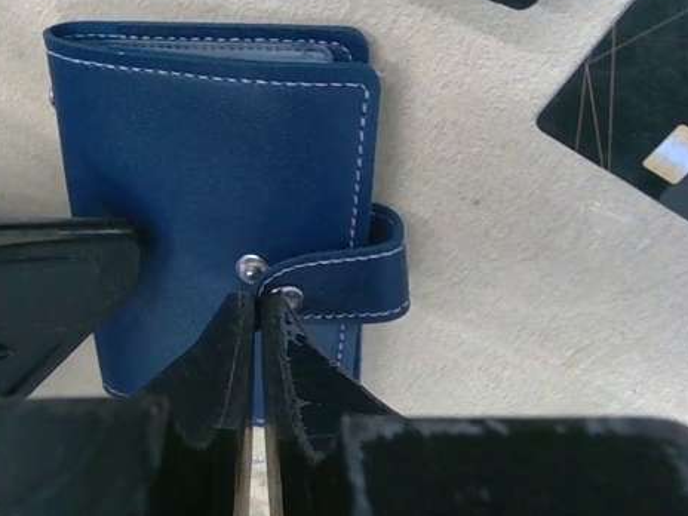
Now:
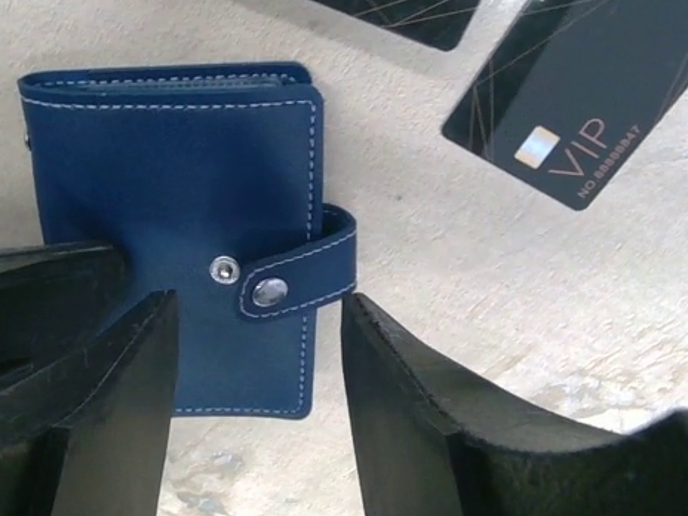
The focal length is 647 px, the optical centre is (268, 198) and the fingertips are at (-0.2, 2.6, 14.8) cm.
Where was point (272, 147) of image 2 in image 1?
[314, 135]
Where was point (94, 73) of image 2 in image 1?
[123, 26]
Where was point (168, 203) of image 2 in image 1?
[197, 187]
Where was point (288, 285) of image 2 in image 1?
[311, 293]
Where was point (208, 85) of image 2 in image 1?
[245, 48]
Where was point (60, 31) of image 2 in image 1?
out of view
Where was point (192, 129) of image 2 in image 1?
[226, 104]
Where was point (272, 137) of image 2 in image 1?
[315, 122]
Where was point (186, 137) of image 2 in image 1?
[219, 112]
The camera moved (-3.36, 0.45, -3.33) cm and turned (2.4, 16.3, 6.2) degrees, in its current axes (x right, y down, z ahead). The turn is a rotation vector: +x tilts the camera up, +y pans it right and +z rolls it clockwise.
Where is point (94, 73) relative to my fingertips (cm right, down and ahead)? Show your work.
Same point in image 1: (123, 26)
Lens distortion: small
Corrected for the turn = (123, 26) rotated by (-2.4, -16.3, -6.2) degrees = (-106, 65)
Shift in x = -106 - 94 = -200 px
Pixels from centre = -106 - 268 = -374 px
Depth = (focal length * move right - pixels from centre * move ahead) / shift = (647 * (-3.36) - (-374) * (-3.33)) / (-200) = (-2173.92 - 1245.42) / (-200) = -3419.34 / (-200) = 17.1 cm
Right of the camera = (x - centre x) * depth / focal length = (94 - 268) * 17.1 / 647 = -4.6 cm
Down from the camera = (y - centre y) * depth / focal length = (73 - 198) * 17.1 / 647 = -3.3 cm
Offset = (right, down, depth) - fingertips = (-4.6, -3.3, 17.1) - (-0.2, 2.6, 14.8) = (-4.4, -5.9, 2.3) cm
Between the fingers? no
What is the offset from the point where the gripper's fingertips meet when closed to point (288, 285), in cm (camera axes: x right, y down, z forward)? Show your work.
Same point in image 1: (311, 293)
Lens distortion: small
Corrected for the turn = (311, 293) rotated by (-2.4, -16.3, -6.2) degrees = (137, 328)
Shift in x = 137 - 288 = -151 px
Pixels from centre = 137 - 268 = -131 px
Depth = (focal length * move right - pixels from centre * move ahead) / shift = (647 * (-3.36) - (-131) * (-3.33)) / (-151) = (-2173.92 - 436.23) / (-151) = -2610.15 / (-151) = 17.3 cm
Right of the camera = (x - centre x) * depth / focal length = (288 - 268) * 17.3 / 647 = 0.5 cm
Down from the camera = (y - centre y) * depth / focal length = (285 - 198) * 17.3 / 647 = 2.3 cm
Offset = (right, down, depth) - fingertips = (0.5, 2.3, 17.3) - (-0.2, 2.6, 14.8) = (0.7, -0.3, 2.5) cm
Between the fingers? no
